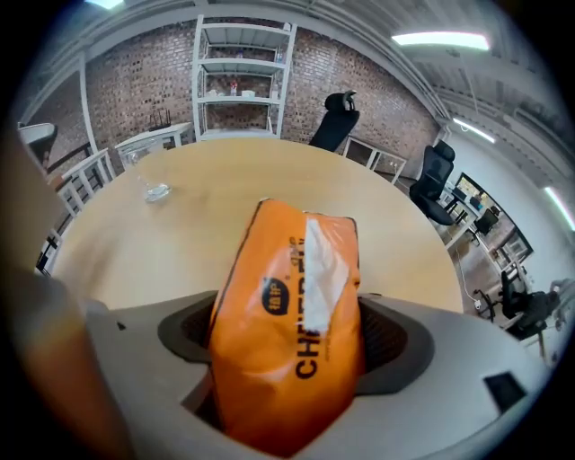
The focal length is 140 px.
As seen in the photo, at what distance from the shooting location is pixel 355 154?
8.817 feet

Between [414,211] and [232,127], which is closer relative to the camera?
[414,211]

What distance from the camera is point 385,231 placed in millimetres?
223

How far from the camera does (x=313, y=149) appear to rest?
55.9cm

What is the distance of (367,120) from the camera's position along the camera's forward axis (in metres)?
2.11

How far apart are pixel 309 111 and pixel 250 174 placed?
7.737 ft

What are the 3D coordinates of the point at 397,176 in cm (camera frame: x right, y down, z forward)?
(243.3, -113.2, 243.6)

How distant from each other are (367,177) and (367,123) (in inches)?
116.17

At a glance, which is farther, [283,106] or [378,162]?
[378,162]

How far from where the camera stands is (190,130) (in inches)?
53.42

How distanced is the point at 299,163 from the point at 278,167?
3.11 inches

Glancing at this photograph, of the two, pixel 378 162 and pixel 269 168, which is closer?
pixel 269 168

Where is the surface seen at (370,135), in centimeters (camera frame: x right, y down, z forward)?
(180.8, -202.6, 237.1)

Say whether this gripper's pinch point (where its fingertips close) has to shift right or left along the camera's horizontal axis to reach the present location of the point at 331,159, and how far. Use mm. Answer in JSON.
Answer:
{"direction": "right", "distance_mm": 179}

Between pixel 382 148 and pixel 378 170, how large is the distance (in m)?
1.34

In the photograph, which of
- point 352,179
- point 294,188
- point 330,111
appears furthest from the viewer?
point 330,111

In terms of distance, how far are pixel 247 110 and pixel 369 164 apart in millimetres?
2146

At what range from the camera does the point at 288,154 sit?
447mm

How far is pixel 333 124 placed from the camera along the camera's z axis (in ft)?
2.48

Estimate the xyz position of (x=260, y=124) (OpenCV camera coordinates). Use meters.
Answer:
(-0.422, -1.597, 1.789)

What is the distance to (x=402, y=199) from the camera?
341 millimetres

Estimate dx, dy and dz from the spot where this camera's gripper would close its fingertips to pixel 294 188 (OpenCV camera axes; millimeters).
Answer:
(20, -137, 178)

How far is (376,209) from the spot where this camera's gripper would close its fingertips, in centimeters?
27.9

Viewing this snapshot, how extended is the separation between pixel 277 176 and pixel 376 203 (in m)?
0.25

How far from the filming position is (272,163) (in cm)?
36.7

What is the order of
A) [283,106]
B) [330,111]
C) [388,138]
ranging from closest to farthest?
[330,111] < [283,106] < [388,138]
